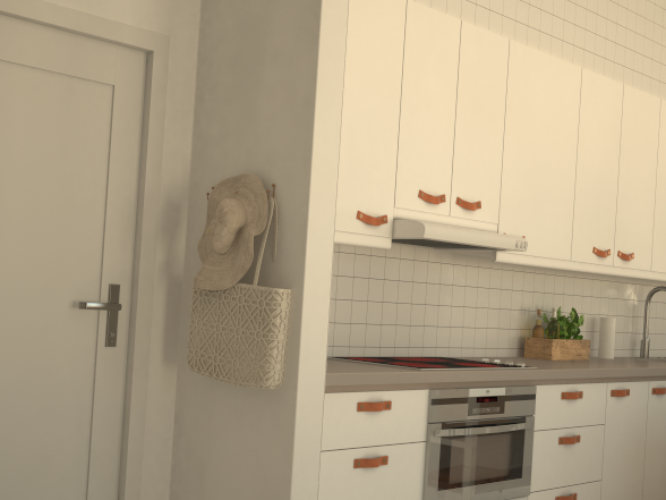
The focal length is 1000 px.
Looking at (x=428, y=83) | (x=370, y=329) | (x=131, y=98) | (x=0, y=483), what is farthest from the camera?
(x=370, y=329)

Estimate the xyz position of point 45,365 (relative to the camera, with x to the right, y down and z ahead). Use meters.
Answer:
(-0.92, 0.37, 3.18)

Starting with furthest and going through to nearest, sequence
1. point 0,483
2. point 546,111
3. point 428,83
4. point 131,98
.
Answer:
point 546,111, point 428,83, point 131,98, point 0,483

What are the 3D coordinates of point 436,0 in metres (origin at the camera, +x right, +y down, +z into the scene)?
(0.41, -0.98, 4.00)

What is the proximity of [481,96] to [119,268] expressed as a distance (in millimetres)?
1729

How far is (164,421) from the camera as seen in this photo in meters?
3.47

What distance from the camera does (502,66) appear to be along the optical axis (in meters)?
4.31

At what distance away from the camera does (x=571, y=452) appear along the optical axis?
14.3 ft

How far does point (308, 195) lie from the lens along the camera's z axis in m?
3.11

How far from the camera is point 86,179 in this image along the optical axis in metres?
3.28

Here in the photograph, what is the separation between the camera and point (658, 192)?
211 inches

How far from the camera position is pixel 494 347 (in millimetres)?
4880

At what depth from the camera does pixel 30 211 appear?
314 centimetres

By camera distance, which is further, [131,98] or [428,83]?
[428,83]

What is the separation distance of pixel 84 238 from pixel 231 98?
682 millimetres

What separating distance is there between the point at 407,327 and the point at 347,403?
1133 mm

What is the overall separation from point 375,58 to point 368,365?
1.13m

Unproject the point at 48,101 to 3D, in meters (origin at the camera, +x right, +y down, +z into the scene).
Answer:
(-0.90, -0.47, 3.18)

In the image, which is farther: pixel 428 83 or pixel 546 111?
pixel 546 111

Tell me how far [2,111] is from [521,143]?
7.49 feet

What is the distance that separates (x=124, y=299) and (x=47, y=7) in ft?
3.19

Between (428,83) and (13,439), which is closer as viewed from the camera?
(13,439)

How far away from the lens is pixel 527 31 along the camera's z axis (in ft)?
14.6
